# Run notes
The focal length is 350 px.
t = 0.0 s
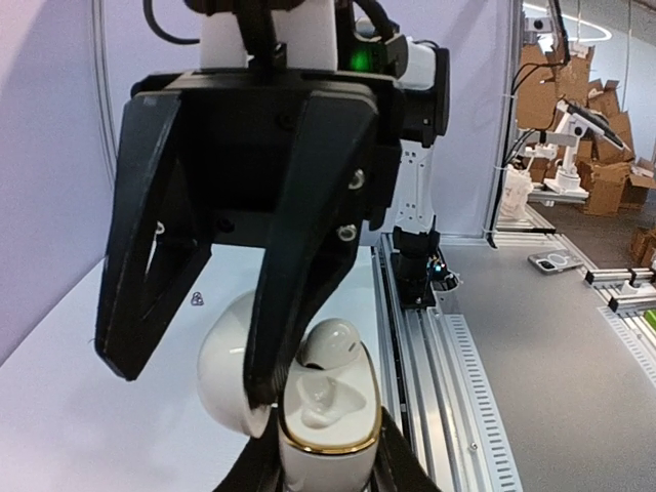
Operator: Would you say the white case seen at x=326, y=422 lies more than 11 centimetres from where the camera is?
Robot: nope
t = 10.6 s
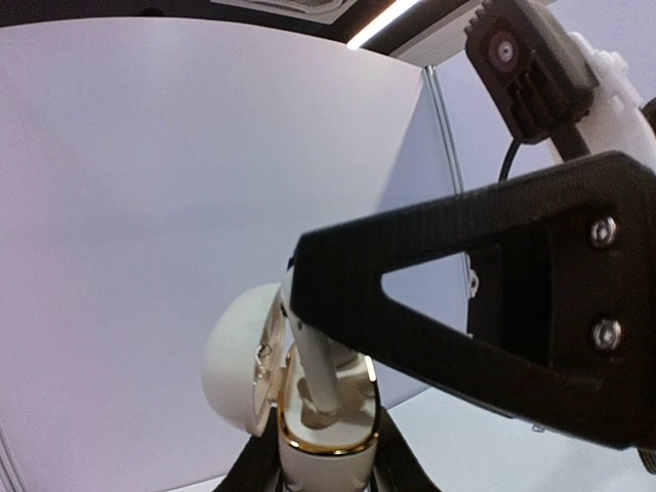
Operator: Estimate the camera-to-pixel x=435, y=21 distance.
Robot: 254.5 centimetres
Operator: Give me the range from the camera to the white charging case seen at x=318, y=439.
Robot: 6.4 centimetres
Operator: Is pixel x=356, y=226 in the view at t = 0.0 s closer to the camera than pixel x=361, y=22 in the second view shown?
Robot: yep
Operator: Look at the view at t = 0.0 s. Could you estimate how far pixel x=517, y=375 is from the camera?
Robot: 46.9 centimetres
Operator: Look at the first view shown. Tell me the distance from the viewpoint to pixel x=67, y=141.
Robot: 65.3 centimetres
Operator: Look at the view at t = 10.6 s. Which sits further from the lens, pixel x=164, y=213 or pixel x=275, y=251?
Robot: pixel x=275, y=251
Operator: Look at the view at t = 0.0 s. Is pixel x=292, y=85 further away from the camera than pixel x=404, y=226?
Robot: nope
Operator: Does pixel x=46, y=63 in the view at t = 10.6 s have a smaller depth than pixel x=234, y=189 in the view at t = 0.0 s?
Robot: nope
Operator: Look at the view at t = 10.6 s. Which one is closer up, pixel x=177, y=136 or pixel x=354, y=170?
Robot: pixel x=177, y=136
